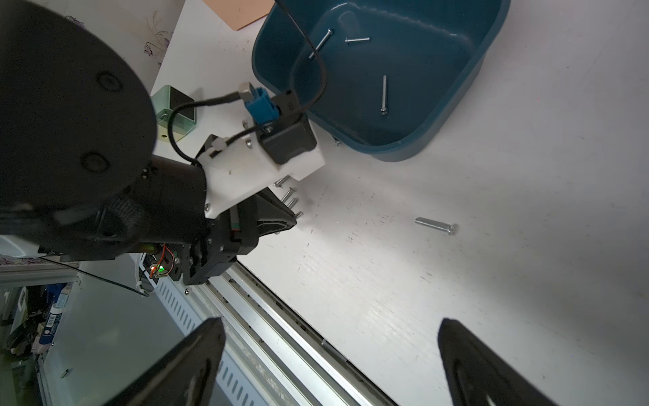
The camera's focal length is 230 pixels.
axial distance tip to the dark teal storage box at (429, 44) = 22.8 cm
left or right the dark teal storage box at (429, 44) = right
